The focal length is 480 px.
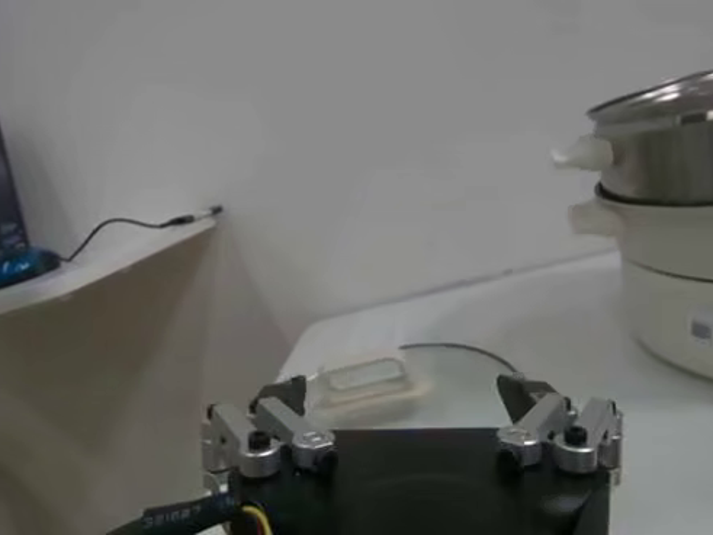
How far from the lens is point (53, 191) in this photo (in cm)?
81.0

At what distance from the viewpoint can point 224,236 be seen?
0.777 m

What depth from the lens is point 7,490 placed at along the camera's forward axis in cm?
101.4

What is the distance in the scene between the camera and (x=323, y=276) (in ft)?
2.521

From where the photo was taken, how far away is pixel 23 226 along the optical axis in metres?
0.767

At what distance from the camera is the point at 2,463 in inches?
39.16

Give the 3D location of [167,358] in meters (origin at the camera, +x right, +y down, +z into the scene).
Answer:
(-0.335, 0.161, 0.859)

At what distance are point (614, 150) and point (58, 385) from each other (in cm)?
99.2

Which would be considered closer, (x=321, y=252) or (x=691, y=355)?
(x=691, y=355)

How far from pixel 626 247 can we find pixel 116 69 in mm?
737

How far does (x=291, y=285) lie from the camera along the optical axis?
2.567 ft

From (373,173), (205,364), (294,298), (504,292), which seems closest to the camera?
(504,292)

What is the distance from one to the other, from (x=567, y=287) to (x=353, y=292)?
32.1 centimetres

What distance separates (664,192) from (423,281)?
1.442 ft

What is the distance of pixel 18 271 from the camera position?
545mm

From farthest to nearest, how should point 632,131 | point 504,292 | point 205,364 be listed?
point 205,364 → point 504,292 → point 632,131

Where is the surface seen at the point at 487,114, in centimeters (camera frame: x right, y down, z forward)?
(18.2, -21.3, 65.7)

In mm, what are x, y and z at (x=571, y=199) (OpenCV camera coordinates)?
(309, -97, 672)

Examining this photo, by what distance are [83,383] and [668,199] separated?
96.7 centimetres

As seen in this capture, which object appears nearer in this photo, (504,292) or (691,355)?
(691,355)

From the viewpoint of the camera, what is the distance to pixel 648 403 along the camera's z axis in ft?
1.182

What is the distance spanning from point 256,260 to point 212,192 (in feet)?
0.413

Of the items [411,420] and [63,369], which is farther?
[63,369]
